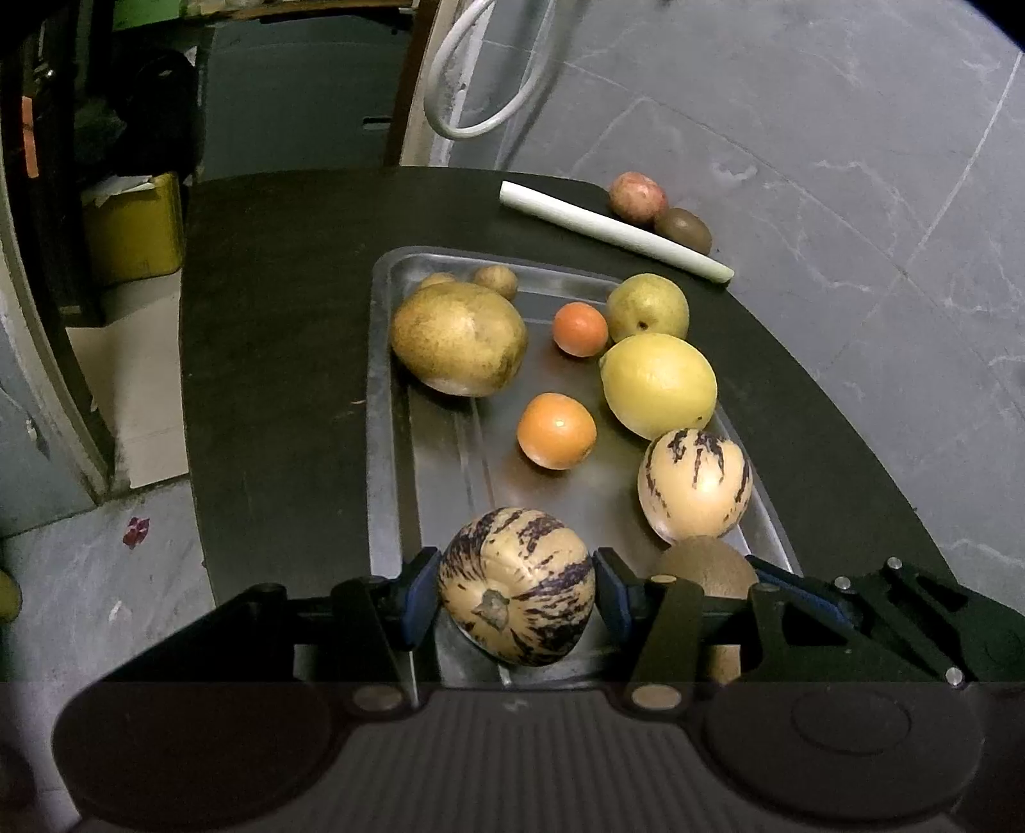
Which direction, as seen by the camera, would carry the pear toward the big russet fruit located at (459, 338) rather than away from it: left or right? left
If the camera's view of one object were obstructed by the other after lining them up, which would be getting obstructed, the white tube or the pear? the white tube
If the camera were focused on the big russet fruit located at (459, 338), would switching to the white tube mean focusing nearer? no
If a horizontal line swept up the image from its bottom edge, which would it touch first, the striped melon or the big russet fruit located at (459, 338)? the striped melon
